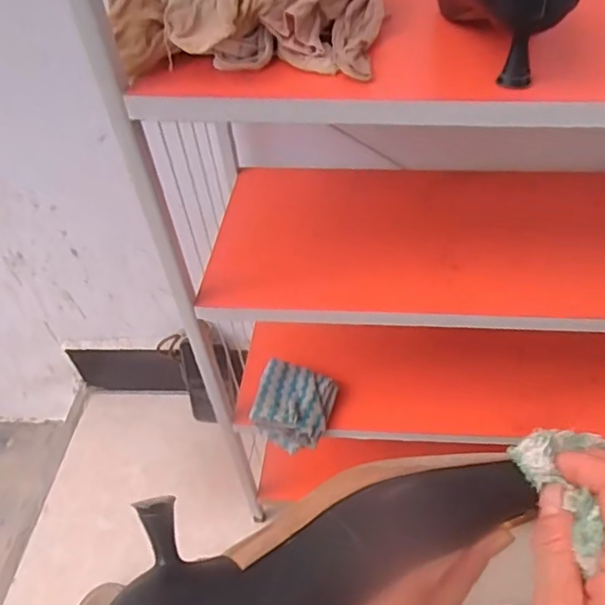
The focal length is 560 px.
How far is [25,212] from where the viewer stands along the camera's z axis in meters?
0.78

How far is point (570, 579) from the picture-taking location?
21.9cm

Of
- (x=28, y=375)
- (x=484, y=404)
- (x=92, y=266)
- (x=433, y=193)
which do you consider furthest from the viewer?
(x=28, y=375)

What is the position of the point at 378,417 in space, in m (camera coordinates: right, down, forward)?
(0.097, 0.147, 0.698)

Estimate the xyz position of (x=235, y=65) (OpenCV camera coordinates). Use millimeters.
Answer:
(-45, -160, 401)

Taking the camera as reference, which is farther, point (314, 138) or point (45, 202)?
point (45, 202)

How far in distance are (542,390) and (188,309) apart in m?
0.43

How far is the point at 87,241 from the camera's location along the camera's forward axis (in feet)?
2.72

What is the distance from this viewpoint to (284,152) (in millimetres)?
687

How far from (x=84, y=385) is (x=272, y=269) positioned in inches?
25.10

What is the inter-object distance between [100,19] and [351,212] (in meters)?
0.30

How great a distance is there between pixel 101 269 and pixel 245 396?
343 millimetres

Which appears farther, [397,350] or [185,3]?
[397,350]

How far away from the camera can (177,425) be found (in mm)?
946

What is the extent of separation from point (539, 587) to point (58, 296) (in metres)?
0.83

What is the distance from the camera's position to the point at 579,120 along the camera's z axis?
361mm

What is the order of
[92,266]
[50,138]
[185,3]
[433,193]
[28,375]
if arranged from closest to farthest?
[185,3], [433,193], [50,138], [92,266], [28,375]

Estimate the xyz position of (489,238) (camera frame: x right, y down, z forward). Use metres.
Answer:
(0.195, -0.066, 0.579)

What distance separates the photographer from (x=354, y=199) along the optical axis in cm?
60.1

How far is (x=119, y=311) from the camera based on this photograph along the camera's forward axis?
0.91m

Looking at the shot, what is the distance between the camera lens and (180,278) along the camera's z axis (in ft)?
1.65

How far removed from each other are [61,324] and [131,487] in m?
0.29

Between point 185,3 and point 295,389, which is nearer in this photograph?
point 185,3
